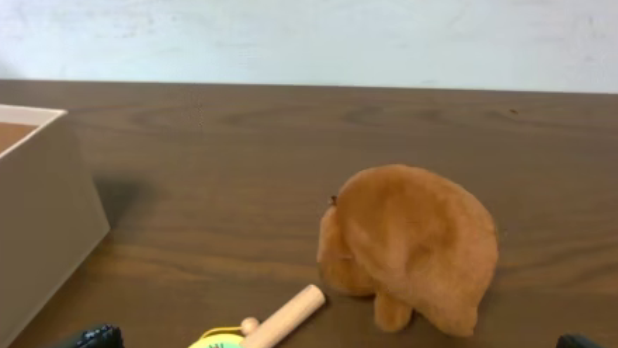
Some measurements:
the depth at the spot at pixel (291, 164)?
Answer:
43.6 cm.
I'd like the distance from the camera to the spot at pixel (106, 213).
Answer:
38.0 cm.
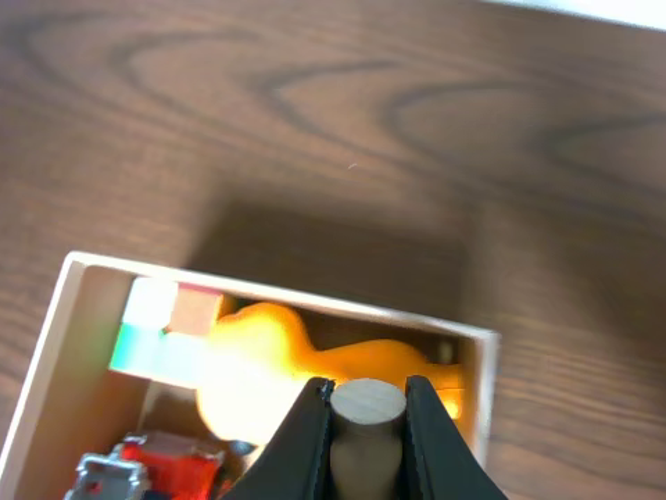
the depth at the spot at pixel (340, 403)?
Answer:
8.3 cm.
I'd like the distance from the camera to the spot at pixel (493, 259).
Answer:
28.2 cm.
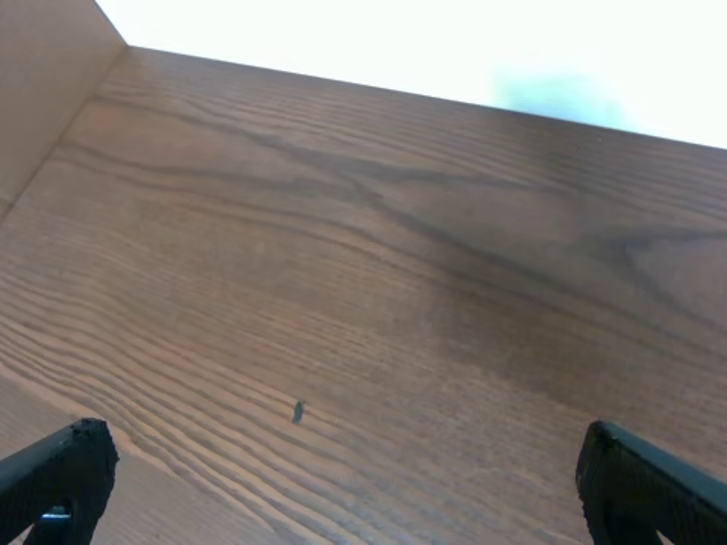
the depth at the spot at pixel (424, 158)?
Answer:
39.9 cm.
I'd like the distance from the camera to the spot at pixel (447, 56).
Answer:
38.0 cm.
